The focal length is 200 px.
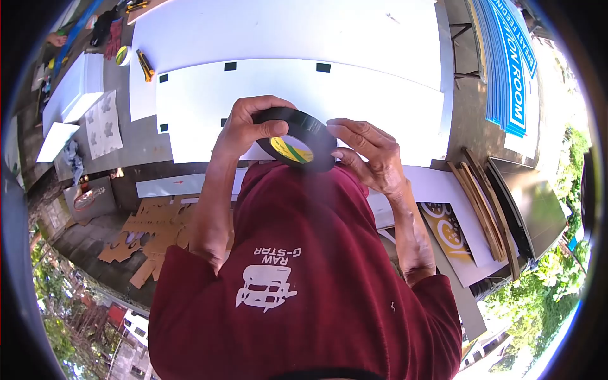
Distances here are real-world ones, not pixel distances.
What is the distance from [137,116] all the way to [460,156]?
209.7cm

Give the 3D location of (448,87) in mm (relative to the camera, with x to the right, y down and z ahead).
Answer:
(471, -343, 403)

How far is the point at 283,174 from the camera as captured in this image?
0.364 m

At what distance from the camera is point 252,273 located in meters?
0.209

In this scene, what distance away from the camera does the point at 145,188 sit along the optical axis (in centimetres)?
144.6

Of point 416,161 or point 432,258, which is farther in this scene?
point 416,161

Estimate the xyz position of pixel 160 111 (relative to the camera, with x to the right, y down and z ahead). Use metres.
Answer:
(-0.437, -0.265, 0.454)

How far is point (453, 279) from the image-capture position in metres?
0.710

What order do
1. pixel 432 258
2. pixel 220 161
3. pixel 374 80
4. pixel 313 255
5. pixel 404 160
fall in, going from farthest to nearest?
pixel 404 160
pixel 374 80
pixel 432 258
pixel 220 161
pixel 313 255

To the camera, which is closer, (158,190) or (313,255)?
(313,255)

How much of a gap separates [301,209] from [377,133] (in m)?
0.157

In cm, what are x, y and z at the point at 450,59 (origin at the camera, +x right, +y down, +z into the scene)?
(48.1, -43.2, 35.3)

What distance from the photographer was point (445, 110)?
44.0cm

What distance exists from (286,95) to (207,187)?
0.294 meters

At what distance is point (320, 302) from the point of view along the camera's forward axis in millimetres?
167

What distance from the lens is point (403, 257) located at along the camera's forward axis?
13.94 inches

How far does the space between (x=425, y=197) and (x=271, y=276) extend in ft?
4.725

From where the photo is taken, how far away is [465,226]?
3.192 ft

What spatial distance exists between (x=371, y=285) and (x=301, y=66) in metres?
0.487

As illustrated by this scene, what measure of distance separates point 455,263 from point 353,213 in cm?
103.1

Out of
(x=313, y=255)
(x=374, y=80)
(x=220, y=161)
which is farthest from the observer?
(x=374, y=80)

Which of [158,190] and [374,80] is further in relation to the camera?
[158,190]

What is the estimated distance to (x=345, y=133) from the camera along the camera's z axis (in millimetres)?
241
